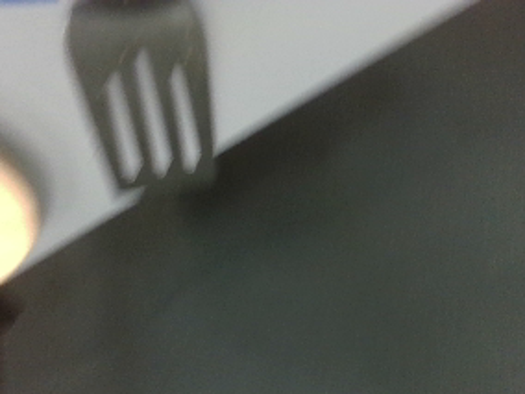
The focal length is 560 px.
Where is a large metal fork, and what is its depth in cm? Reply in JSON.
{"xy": [139, 50], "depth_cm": 18.0}
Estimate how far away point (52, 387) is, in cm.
42.7
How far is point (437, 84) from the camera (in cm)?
38.6
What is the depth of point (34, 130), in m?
0.20
